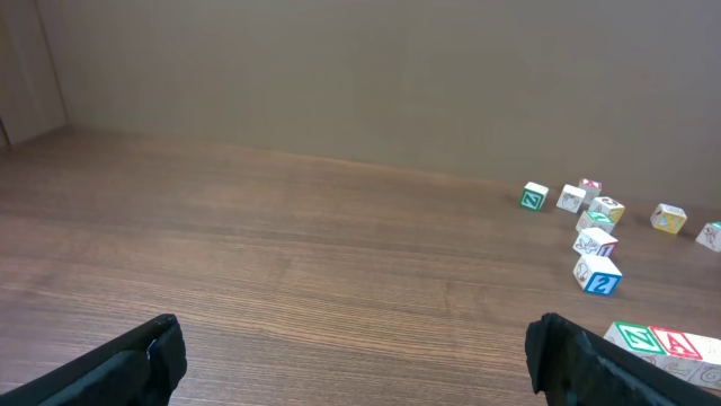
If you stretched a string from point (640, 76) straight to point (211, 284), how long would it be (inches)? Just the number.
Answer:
25.3
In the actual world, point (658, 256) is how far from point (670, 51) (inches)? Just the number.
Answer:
11.6
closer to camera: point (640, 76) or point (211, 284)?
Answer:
point (211, 284)
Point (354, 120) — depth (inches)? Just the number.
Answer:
23.3
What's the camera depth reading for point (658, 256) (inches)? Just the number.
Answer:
18.7
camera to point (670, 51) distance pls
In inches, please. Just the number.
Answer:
20.3
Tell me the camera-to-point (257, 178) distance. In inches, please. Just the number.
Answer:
20.9
